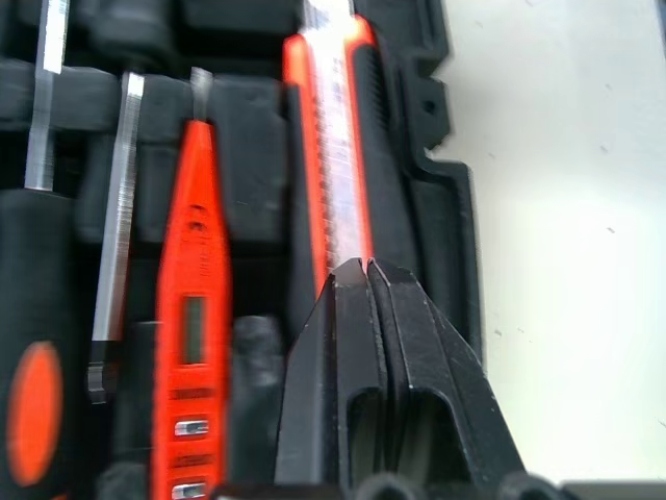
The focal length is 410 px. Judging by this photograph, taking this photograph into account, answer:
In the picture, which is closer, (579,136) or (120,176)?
(120,176)

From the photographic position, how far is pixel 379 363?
0.064m

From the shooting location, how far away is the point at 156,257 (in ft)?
0.368

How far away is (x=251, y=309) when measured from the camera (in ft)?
0.371

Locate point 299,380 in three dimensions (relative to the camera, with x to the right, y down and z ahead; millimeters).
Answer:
(-5, 19, 62)

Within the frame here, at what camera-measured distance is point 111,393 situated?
0.334 feet

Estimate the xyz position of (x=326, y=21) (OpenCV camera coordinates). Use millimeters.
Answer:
(-1, -73, 127)

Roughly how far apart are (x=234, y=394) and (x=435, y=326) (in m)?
0.057

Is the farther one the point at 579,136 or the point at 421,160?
the point at 579,136

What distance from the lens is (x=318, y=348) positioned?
66 millimetres

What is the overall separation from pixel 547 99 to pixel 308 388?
0.517 feet

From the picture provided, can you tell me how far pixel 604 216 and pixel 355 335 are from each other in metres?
0.134

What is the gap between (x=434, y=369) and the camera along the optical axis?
6.2 cm

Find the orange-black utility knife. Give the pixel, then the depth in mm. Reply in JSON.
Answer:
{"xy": [334, 135], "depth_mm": 117}

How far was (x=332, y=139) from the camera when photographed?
0.116 meters

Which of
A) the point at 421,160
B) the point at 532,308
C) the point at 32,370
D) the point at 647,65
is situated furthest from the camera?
the point at 647,65

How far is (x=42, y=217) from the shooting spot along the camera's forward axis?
0.342 feet

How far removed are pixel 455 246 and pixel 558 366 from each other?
61 mm

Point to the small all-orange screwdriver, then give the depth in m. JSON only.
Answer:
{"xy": [188, 313], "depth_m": 0.100}
